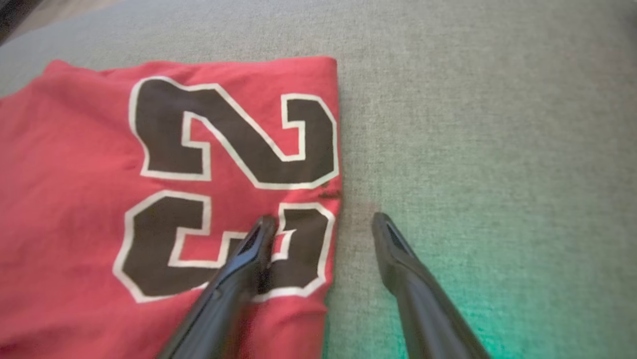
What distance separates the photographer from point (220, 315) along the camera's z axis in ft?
0.214

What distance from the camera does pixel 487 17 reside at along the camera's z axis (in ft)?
0.436

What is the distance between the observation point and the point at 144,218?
0.093 meters

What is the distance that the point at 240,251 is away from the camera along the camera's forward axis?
0.277ft

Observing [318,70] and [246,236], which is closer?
[246,236]

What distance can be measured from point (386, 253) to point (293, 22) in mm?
170

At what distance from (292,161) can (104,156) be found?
0.079m

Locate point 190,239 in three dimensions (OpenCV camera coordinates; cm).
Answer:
(-5.0, 1.6, 9.5)

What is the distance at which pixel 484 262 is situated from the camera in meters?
0.090

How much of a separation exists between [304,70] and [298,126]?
0.030m

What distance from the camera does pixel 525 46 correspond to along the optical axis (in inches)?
4.68

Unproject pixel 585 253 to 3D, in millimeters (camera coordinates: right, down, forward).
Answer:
(95, 19, 82)

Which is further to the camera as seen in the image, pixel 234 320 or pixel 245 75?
pixel 245 75

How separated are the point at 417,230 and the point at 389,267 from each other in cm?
2.8

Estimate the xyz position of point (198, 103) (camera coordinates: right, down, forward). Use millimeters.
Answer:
(-52, -41, 104)

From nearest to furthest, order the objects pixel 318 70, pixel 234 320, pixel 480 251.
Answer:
1. pixel 234 320
2. pixel 480 251
3. pixel 318 70

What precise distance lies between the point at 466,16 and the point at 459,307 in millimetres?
157

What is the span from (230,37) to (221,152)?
12.1 cm

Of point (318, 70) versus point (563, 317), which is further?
point (318, 70)

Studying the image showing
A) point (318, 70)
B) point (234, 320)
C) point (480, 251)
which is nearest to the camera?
point (234, 320)

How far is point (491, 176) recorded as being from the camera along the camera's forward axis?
99 millimetres

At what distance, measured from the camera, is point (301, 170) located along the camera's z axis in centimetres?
10.3

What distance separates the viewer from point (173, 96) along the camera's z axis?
0.104m
